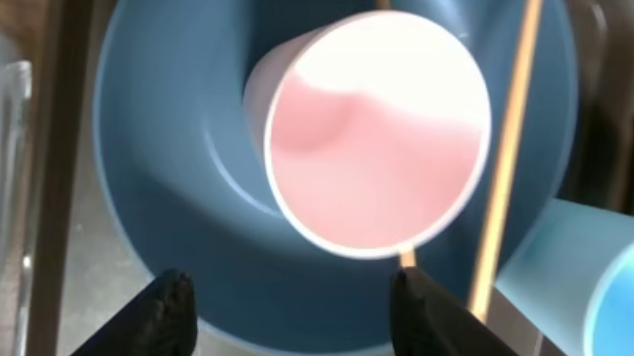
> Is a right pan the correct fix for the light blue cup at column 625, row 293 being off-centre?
Yes
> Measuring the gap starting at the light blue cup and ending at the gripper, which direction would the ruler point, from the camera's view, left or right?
Left
